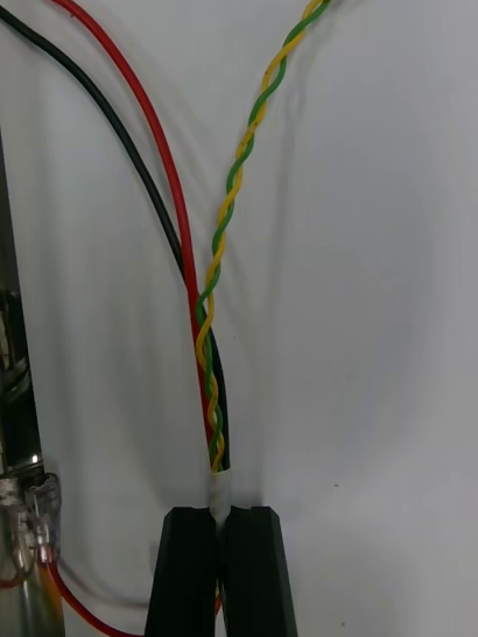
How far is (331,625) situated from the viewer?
123 mm

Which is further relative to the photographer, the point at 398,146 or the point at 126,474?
the point at 126,474

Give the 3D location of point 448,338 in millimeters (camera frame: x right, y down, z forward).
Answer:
(43, 4, 96)

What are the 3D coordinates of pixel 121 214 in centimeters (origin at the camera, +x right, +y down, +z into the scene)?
(-2.4, -2.1, 9.1)

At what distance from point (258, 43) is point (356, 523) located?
0.348ft

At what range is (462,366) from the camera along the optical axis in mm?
98

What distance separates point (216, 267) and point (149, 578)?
0.278 ft

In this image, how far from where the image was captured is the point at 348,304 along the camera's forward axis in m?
0.095

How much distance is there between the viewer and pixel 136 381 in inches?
4.03

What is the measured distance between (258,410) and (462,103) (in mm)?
73

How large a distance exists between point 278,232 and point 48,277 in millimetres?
49

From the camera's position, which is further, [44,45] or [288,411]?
[288,411]

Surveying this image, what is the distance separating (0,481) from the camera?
0.106 m

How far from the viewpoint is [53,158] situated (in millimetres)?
88

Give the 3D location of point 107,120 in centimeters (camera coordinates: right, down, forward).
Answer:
(-2.5, -3.8, 8.5)

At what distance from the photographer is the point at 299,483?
0.358 feet

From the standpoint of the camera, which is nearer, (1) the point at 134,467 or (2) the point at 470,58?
(2) the point at 470,58

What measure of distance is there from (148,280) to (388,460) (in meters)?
0.067

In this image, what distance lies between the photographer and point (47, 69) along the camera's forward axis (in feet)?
0.271

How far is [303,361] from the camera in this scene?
99mm
